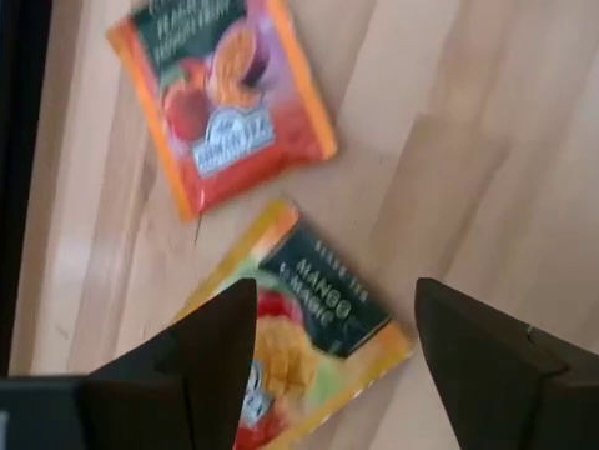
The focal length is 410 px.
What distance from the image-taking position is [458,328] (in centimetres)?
8.2

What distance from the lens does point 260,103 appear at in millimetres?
129

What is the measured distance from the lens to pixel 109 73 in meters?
0.158

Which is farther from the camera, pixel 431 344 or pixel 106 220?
pixel 106 220

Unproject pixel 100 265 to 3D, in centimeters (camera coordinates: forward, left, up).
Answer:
(17.4, 8.6, -1.8)

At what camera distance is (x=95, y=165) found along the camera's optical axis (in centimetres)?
16.7

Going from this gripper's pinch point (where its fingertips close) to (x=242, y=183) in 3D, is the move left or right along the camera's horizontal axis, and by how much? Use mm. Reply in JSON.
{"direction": "left", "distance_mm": 30}

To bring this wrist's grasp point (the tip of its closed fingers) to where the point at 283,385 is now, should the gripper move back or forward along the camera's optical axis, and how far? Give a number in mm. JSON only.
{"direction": "forward", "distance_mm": 28}

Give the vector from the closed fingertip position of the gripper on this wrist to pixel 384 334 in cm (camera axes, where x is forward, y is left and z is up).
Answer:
(1.6, -1.6, -1.4)

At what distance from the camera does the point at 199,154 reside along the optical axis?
141mm

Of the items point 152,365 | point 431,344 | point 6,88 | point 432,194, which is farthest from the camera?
point 6,88

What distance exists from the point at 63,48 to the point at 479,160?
16.6cm

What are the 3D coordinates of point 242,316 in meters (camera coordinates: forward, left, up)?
(0.087, 0.012, -0.020)

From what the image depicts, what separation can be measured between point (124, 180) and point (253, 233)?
62mm

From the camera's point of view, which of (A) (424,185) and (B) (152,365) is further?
(A) (424,185)

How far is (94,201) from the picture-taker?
17.0 centimetres

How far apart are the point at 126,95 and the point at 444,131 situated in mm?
118

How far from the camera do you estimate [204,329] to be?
0.074 meters

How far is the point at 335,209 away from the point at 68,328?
0.144 m

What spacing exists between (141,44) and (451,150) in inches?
4.46

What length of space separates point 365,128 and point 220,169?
0.165 ft

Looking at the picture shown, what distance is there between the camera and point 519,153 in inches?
4.20

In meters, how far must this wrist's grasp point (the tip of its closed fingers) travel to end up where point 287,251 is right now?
0.032

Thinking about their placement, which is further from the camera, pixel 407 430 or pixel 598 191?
pixel 407 430

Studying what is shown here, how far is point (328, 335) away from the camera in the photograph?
133 millimetres

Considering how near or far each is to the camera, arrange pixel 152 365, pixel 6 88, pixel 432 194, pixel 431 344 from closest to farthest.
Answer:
pixel 152 365 → pixel 431 344 → pixel 432 194 → pixel 6 88

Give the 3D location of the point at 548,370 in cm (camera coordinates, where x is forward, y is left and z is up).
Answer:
(6.0, -3.7, -2.2)
